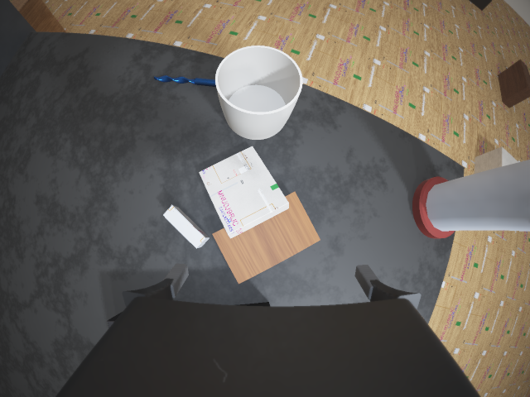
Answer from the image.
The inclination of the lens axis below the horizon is 81 deg.
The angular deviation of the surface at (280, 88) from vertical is 6 deg.
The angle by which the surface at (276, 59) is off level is 89 deg.
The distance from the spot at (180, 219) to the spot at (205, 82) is 187 millimeters.
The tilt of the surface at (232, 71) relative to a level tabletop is 88 deg.
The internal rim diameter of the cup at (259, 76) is 86 millimeters.
